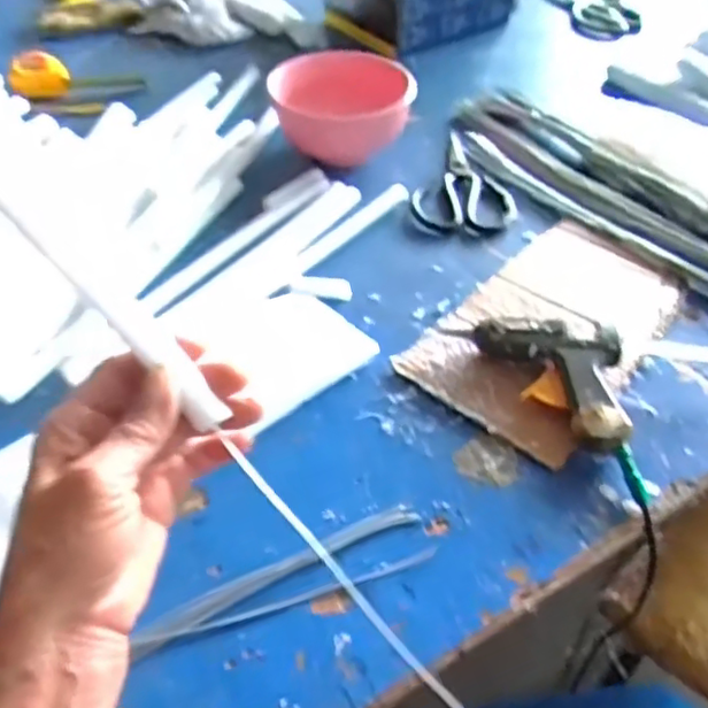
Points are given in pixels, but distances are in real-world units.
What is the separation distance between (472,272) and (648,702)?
385 millimetres

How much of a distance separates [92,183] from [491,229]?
14.96 inches

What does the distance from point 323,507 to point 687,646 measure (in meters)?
0.381

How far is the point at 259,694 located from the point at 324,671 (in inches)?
1.49

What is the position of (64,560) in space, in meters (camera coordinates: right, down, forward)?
(-0.104, 0.075, 0.257)

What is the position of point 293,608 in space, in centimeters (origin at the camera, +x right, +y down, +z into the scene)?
(-3.6, 15.2, 42.5)

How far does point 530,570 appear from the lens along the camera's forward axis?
43.9 centimetres

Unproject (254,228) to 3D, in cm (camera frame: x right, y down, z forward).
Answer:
(-9.2, -11.7, 66.1)

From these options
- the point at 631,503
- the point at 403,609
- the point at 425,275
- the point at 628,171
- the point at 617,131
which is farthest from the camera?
the point at 617,131

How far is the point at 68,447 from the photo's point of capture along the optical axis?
0.285 meters

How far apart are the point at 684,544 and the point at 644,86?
53.5 centimetres

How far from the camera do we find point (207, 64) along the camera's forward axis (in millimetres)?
944

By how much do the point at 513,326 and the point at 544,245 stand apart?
162 millimetres

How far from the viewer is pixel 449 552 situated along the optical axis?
448 millimetres

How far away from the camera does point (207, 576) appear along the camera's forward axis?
0.440 m

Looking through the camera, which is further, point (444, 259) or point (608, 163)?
point (608, 163)

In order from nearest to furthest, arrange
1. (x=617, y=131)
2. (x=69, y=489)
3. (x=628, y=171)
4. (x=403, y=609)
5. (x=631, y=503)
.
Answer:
1. (x=69, y=489)
2. (x=403, y=609)
3. (x=631, y=503)
4. (x=628, y=171)
5. (x=617, y=131)

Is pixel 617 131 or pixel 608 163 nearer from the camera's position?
pixel 608 163

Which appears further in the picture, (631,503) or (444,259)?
(444,259)

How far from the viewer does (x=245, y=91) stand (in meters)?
0.853

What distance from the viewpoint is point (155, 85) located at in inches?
34.49

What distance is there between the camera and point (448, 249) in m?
0.666

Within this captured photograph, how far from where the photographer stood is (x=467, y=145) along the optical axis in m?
0.786
